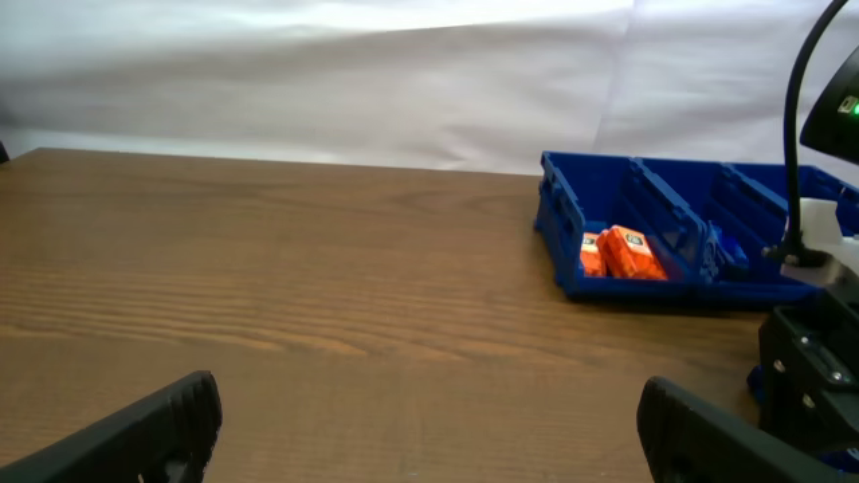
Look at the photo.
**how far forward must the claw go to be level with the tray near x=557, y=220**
31.1 centimetres.

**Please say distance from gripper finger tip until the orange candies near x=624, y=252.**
33.1 centimetres.

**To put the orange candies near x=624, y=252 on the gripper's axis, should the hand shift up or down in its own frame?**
Down.

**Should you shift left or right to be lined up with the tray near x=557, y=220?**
Right.

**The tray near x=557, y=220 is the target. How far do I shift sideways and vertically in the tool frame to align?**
10.9 centimetres right, 9.0 centimetres down.

